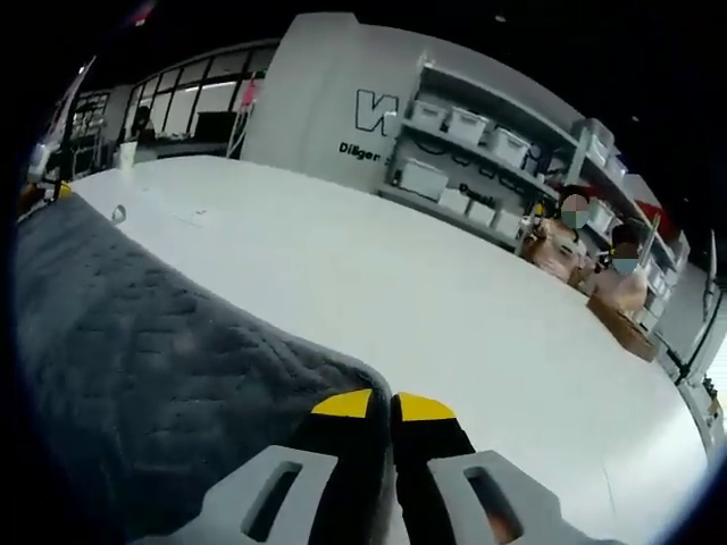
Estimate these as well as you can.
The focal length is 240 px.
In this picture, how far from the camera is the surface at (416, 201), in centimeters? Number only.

186.9

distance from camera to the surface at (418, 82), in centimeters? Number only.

176.2

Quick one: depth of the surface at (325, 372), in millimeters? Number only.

119

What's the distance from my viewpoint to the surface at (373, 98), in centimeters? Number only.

192.5

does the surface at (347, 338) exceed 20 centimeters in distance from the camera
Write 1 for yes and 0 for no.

0

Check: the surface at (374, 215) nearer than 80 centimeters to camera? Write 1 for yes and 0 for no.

1

